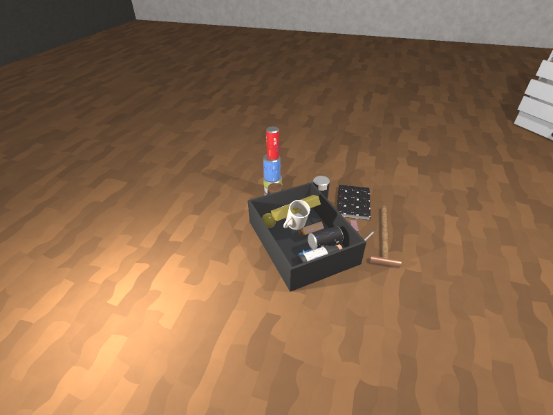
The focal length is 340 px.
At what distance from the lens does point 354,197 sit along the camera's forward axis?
155.7cm

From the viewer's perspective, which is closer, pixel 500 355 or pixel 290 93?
pixel 500 355

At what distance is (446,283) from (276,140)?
2.743 feet

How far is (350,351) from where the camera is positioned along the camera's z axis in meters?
1.020

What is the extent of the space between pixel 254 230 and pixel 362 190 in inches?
21.96

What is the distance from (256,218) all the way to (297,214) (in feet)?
0.549

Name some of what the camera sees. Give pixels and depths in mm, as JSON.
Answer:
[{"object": "mug", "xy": [294, 220], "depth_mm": 1263}, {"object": "can", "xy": [272, 142], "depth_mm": 1385}, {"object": "hammer", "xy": [384, 244], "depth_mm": 1321}]

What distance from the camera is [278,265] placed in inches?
48.25

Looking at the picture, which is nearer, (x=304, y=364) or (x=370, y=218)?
(x=304, y=364)

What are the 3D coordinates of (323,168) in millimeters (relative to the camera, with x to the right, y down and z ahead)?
(249, -206, 1777)

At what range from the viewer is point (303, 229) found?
1324 millimetres

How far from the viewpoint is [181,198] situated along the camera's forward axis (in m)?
1.590

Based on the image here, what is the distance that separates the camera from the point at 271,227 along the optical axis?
4.690 ft

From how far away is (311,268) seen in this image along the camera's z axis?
1152 mm

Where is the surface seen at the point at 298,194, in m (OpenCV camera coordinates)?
(0.095, -0.056, 1.478)

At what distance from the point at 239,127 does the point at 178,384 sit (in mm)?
1556

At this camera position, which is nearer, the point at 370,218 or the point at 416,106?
the point at 370,218

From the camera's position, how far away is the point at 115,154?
6.230 ft
